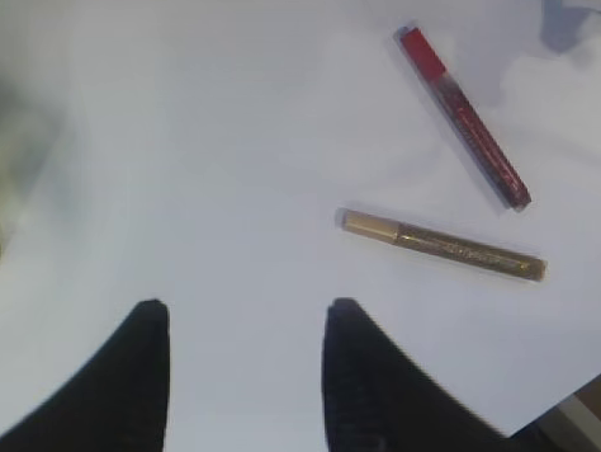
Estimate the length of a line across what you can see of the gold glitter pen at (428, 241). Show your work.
True span ≈ 12.8 cm
Edge pixels: (342, 219), (544, 272)
Apparent span = √((544 − 342)² + (272 − 219)²) = 209 px
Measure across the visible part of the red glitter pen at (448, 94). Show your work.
True span ≈ 13.0 cm
Edge pixels: (405, 30), (523, 207)
Apparent span = √((523 − 405)² + (207 − 30)²) = 213 px
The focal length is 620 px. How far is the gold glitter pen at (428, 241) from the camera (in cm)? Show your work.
Distance from the camera = focal length × true span / apparent span = 620 × 12.8 / 209 = 38.0 cm
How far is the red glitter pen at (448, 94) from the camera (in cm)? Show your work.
Distance from the camera = focal length × true span / apparent span = 620 × 13.0 / 213 = 37.8 cm
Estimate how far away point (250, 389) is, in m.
0.38
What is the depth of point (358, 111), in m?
0.39
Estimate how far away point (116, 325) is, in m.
0.37
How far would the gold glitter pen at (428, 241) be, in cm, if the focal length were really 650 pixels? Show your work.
Distance from the camera = focal length × true span / apparent span = 650 × 12.8 / 209 = 39.8 cm
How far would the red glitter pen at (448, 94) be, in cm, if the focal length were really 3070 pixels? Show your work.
Distance from the camera = focal length × true span / apparent span = 3070 × 13.0 / 213 = 187.4 cm
